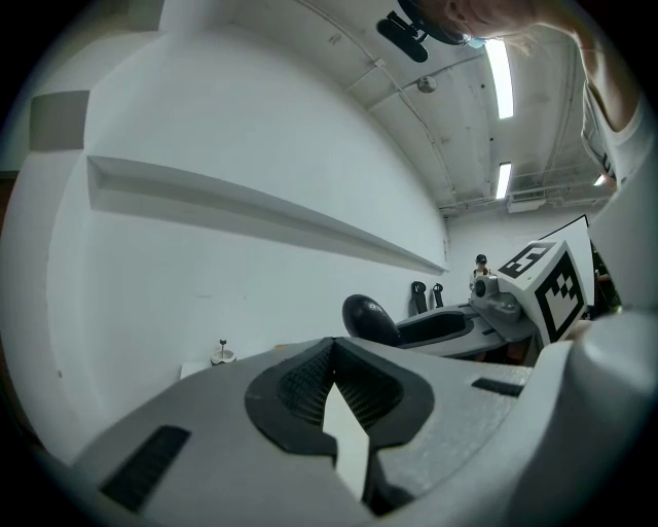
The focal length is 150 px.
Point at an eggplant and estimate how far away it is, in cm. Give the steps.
Position in the image: (369, 317)
Edge pixels: (341, 312), (395, 324)
Size in the image = √((395 − 341)² + (324 − 312)²) = 55 px
Real size ≈ 5.3 cm
Depth = focal length × real size / size in the image = 150 × 5.3 / 55 = 14.5 cm
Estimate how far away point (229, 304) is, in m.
0.620
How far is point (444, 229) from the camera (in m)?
3.868
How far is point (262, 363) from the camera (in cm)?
6.9
